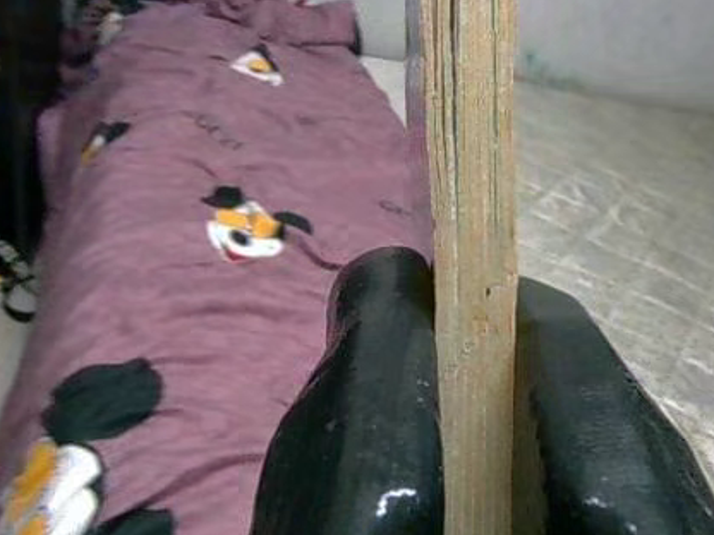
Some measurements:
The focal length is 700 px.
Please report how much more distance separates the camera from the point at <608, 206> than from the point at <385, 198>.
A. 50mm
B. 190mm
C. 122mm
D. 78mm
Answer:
B
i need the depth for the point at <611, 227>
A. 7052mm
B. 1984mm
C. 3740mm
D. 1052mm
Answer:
D
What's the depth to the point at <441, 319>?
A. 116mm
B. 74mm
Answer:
B
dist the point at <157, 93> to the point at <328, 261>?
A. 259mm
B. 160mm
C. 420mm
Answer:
C
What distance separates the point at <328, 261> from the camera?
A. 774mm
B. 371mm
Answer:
A
